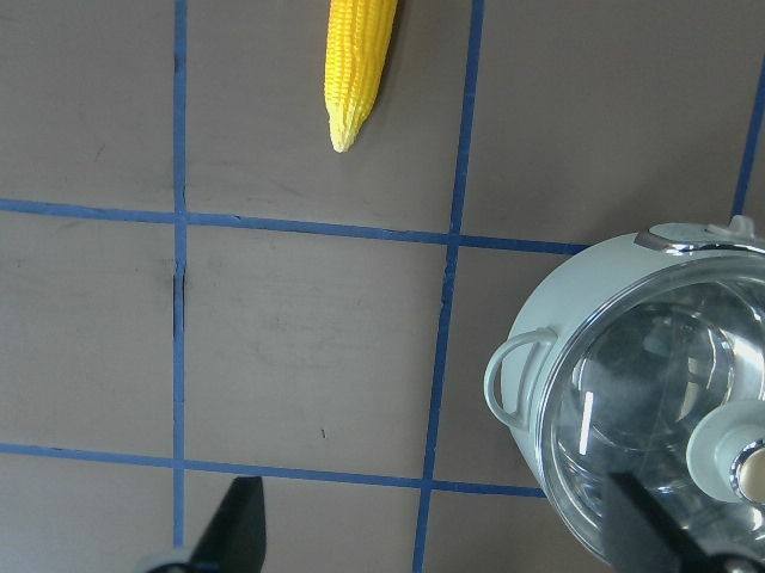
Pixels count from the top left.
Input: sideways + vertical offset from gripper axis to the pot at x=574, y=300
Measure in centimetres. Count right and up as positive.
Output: 12.0, 2.5
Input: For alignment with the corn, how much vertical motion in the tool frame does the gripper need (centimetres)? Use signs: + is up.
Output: 19.8
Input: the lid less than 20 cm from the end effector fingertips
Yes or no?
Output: No
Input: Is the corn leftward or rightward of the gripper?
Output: left
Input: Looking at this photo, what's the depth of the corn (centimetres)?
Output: 42.1
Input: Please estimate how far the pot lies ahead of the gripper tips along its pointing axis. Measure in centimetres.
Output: 23.2
